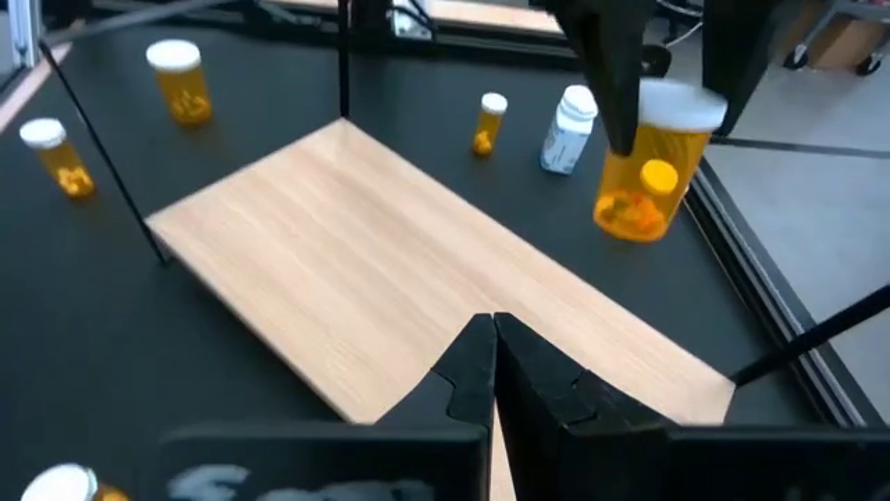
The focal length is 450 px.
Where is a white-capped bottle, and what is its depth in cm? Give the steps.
Pixel: (570, 131)
Opposite edges: (553, 122), (589, 137)
Apparent size = sqrt((589 - 553)**2 + (137 - 122)**2) = 39 px
Real size ~ 4.1 cm
Distance from the camera = focal length * real size / apparent size = 450 * 4.1 / 39 = 47.3 cm
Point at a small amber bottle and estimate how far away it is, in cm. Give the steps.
Pixel: (42, 132)
Opposite edges: (46, 168), (72, 147)
Apparent size = sqrt((72 - 46)**2 + (168 - 147)**2) = 33 px
Real size ~ 2.7 cm
Distance from the camera = focal length * real size / apparent size = 450 * 2.7 / 33 = 36.8 cm
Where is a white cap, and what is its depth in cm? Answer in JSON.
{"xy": [171, 54], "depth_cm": 43.0}
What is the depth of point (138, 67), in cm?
51.2
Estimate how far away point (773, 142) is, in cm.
233.3
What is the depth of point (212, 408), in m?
0.299
